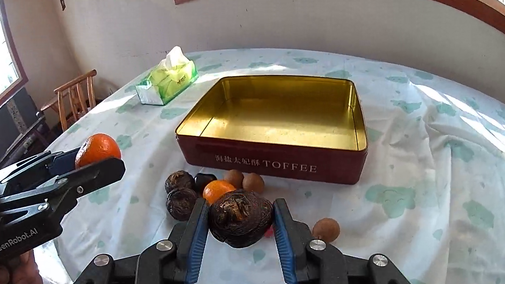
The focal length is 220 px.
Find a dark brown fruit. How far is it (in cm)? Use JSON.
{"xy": [241, 215], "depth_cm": 10.5}
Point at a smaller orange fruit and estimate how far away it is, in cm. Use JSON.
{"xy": [216, 189], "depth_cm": 21.6}
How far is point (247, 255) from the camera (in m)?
0.185
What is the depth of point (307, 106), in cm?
35.3
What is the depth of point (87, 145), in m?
0.133
